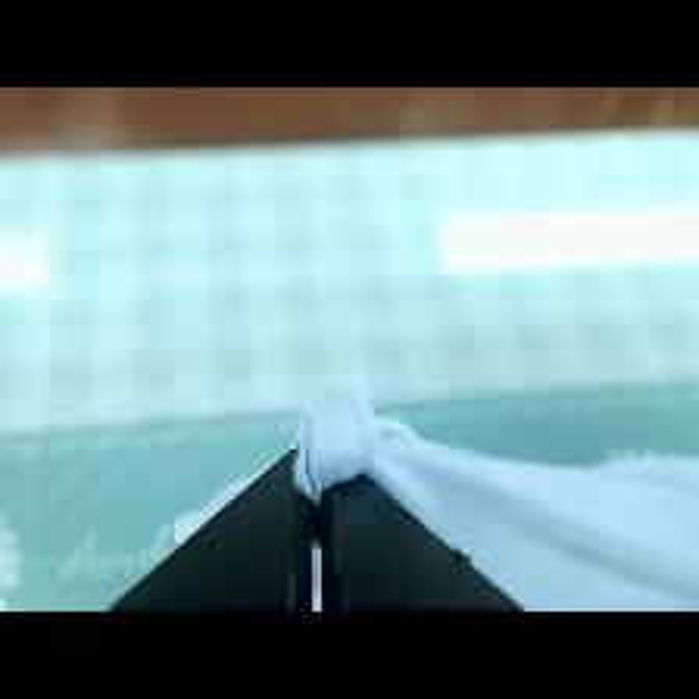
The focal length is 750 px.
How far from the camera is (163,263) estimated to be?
1.150ft

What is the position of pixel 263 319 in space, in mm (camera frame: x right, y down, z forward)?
(-28, -19, 336)

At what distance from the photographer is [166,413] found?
312mm

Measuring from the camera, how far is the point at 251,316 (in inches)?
13.26

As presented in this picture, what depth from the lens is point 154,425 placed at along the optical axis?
310mm

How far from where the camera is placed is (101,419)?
0.311 m

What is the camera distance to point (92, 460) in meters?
0.302

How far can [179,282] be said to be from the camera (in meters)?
0.345

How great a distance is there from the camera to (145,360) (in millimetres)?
325

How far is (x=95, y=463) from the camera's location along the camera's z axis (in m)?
0.301

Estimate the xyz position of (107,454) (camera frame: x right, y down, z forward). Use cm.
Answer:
(-8.8, 3.7, 30.3)
